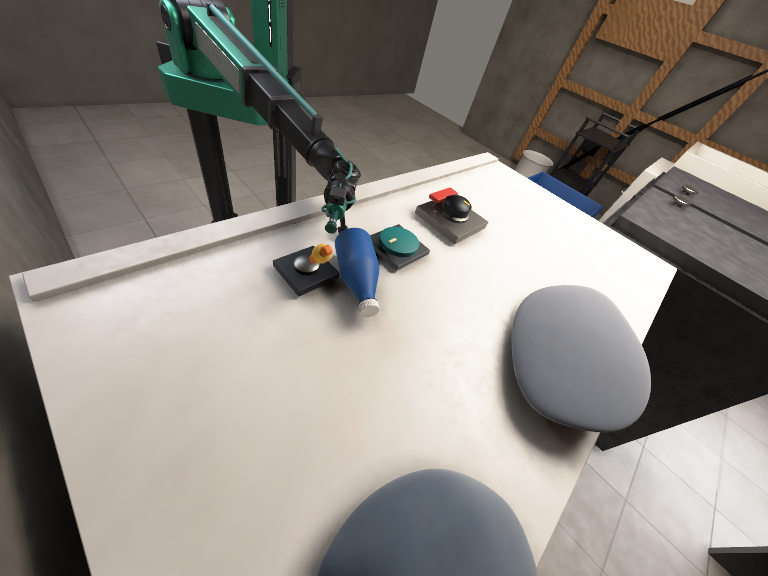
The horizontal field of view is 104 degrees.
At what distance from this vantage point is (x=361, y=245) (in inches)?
24.51

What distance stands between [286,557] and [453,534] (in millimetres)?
197

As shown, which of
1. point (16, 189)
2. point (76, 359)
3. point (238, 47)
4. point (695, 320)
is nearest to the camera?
point (76, 359)

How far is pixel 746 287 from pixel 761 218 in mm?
923

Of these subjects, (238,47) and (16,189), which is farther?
(16,189)

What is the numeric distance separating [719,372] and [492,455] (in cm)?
119.7

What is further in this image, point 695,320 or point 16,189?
point 16,189

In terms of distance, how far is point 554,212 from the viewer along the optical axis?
110.9 cm

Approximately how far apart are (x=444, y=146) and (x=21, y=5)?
3.737m

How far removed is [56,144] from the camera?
2.207 m

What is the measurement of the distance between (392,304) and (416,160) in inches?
122.65

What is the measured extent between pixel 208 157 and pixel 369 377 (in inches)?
54.45

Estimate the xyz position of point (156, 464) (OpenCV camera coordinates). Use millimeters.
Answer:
(-290, 225, 383)

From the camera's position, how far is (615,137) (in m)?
3.071

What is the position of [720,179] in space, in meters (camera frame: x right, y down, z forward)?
(2.085, -0.672, 1.862)

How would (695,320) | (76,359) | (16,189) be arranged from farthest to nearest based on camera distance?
(16,189), (695,320), (76,359)

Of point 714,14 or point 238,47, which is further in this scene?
point 714,14

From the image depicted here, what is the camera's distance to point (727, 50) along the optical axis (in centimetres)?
238.1

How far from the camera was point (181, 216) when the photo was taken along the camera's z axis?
200.4 cm

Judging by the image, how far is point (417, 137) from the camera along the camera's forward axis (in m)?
3.826

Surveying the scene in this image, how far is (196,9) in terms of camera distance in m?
0.829

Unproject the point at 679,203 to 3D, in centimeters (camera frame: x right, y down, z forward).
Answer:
(127.7, -36.5, 129.9)

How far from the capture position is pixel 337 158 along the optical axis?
0.711 m
